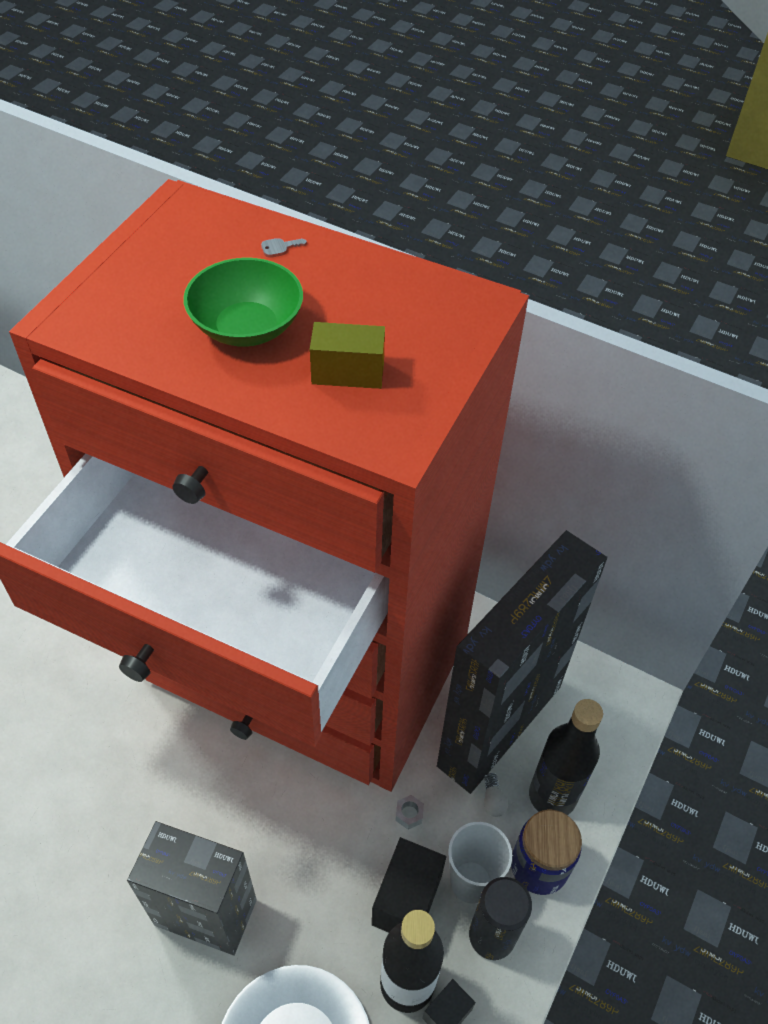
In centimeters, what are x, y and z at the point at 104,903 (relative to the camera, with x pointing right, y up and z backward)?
(-31.9, -44.6, -112.1)

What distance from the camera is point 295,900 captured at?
1128 millimetres

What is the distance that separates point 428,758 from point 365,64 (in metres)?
3.47

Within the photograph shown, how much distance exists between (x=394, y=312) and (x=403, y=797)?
0.63 metres

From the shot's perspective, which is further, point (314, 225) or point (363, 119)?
point (363, 119)

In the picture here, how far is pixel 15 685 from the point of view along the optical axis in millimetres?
1282

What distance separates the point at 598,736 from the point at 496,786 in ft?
0.53

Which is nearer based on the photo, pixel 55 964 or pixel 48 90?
pixel 55 964

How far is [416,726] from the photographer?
120.0 cm

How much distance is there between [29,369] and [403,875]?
65.4 centimetres

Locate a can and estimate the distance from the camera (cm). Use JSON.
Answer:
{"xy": [500, 918], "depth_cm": 99.3}

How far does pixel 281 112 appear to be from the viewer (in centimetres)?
375.5

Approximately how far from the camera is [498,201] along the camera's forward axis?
3.45 metres

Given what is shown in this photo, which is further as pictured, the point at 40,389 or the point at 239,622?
the point at 239,622

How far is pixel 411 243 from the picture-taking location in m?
3.30

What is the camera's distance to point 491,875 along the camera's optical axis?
1.14m

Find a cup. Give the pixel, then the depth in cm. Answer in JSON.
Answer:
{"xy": [477, 859], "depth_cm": 114.6}

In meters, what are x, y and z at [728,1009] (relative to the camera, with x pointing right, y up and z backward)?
(0.669, -0.966, -1.909)

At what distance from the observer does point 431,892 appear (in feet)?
3.49
